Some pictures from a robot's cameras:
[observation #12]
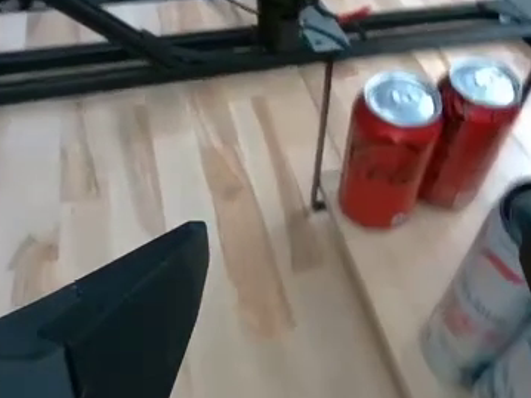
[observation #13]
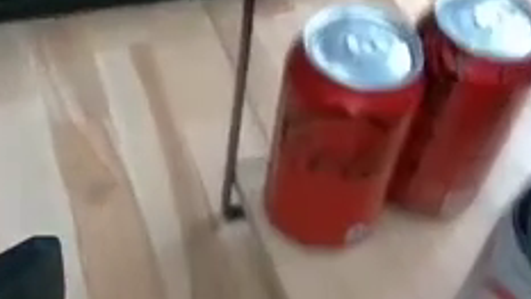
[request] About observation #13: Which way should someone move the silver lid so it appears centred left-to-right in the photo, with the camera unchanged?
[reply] Left.
